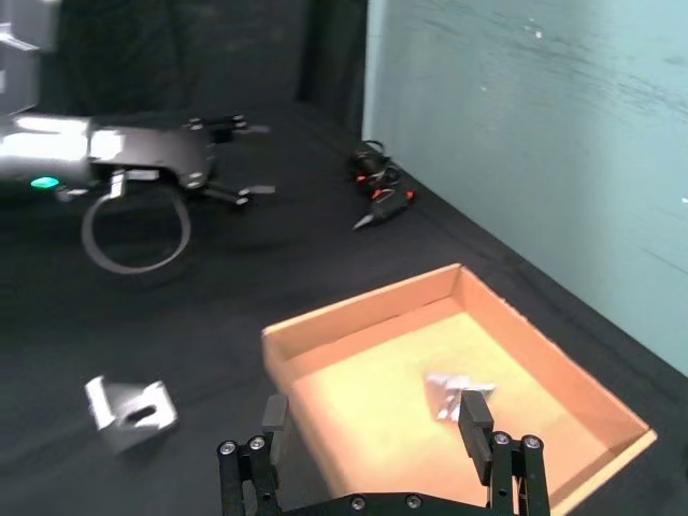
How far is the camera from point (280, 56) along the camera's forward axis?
87.9cm

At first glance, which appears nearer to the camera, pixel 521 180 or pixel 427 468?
pixel 427 468

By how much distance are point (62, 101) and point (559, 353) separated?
0.837 m

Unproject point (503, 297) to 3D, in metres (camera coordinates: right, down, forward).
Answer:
(0.166, 0.040, 0.439)

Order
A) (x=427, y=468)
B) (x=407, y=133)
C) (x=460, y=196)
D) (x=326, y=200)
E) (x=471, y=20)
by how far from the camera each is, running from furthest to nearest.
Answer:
(x=407, y=133)
(x=460, y=196)
(x=471, y=20)
(x=326, y=200)
(x=427, y=468)

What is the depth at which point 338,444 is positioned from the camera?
297mm

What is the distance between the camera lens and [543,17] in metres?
0.674

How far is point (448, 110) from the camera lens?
895mm

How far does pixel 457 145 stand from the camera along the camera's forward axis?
0.898m

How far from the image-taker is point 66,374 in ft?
1.033

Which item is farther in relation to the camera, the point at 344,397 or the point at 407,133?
the point at 407,133

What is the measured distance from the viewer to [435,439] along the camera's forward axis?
0.307 meters

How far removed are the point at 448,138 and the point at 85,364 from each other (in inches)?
31.71

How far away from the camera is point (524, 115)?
0.745 meters

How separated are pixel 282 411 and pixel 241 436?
16.6 centimetres

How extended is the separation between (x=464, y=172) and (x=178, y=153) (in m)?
0.678

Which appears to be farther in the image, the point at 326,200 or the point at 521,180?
the point at 521,180

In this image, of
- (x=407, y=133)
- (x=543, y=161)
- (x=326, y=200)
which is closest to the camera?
(x=326, y=200)

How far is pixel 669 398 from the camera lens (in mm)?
358

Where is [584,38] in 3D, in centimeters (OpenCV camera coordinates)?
(36.0, -33.1, 62.7)

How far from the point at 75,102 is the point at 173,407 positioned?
67.4 cm

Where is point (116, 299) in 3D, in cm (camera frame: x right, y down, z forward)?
(-20.4, 3.6, 38.0)

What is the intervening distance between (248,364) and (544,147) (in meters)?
0.635
